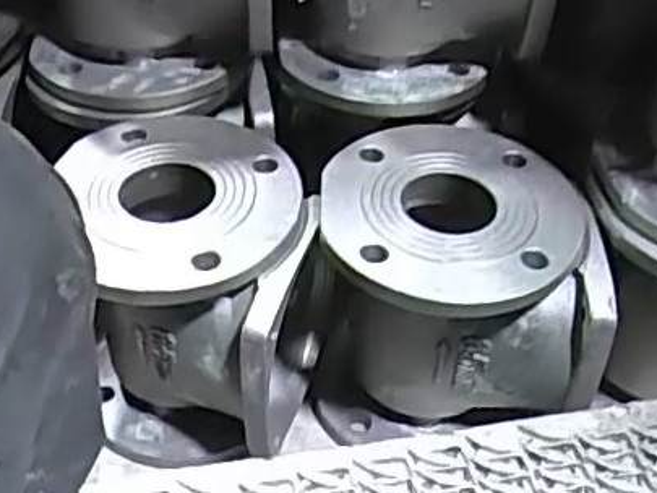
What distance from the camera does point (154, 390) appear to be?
2.184 ft

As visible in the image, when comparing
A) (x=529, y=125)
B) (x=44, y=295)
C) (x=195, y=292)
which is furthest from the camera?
(x=529, y=125)

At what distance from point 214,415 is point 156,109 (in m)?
0.231

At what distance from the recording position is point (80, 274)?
0.299 m

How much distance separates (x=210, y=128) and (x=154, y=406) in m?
0.212

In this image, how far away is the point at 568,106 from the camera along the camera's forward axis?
2.363 feet

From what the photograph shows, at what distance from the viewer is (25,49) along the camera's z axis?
2.431 ft

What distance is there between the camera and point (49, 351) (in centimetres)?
29.6

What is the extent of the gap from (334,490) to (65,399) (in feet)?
0.612

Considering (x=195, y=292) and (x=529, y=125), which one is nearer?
(x=195, y=292)

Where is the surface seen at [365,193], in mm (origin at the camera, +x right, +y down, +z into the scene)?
(25, -36, 616)

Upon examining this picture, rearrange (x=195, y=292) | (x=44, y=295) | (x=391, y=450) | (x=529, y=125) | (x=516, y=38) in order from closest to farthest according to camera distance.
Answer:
(x=44, y=295) < (x=391, y=450) < (x=195, y=292) < (x=516, y=38) < (x=529, y=125)

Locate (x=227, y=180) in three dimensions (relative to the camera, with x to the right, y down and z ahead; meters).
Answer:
(-0.068, -0.045, 0.617)

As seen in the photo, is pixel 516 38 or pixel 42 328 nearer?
pixel 42 328

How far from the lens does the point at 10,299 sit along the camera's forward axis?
275 mm

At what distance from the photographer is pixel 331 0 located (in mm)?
674

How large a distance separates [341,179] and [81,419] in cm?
34.5

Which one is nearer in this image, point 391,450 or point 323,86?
point 391,450

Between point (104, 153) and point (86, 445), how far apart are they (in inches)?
13.67

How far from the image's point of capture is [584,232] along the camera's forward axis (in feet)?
1.976

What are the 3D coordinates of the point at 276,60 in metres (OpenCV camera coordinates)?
(-0.039, -0.141, 0.692)

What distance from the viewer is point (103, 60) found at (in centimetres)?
67.3

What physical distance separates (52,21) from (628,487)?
1.724ft
